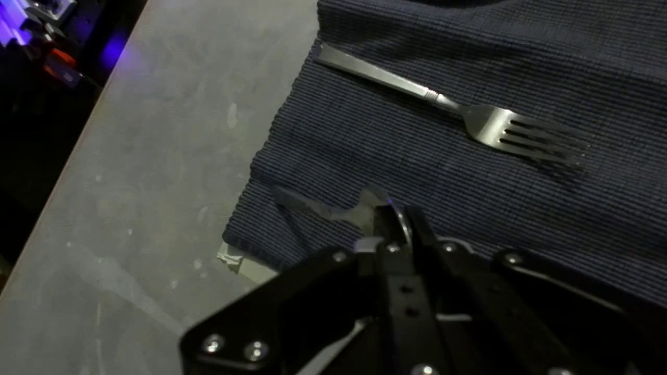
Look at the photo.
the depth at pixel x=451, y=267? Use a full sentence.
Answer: Pixel x=451, y=267 sits 4.6 inches from the camera.
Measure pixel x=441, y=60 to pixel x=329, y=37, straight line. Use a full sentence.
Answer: Pixel x=329, y=37 lies at a distance from pixel x=441, y=60 of about 3.6 inches.
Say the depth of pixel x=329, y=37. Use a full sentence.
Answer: From the viewpoint of this photo, pixel x=329, y=37 is 11.9 inches away.
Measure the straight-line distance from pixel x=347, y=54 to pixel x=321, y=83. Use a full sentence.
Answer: Pixel x=347, y=54 and pixel x=321, y=83 sit about 1.2 inches from each other.
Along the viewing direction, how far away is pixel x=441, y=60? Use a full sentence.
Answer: The distance between the camera and pixel x=441, y=60 comes out to 10.5 inches.
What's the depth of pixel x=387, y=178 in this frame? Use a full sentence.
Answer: Measured from the camera, pixel x=387, y=178 is 10.4 inches away.
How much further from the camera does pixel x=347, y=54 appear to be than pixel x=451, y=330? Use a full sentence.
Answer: In this image, pixel x=347, y=54 is behind pixel x=451, y=330 by roughly 7.9 inches.
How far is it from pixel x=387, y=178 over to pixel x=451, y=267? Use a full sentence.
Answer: As the crow flies, pixel x=387, y=178 to pixel x=451, y=267 is 6.0 inches.
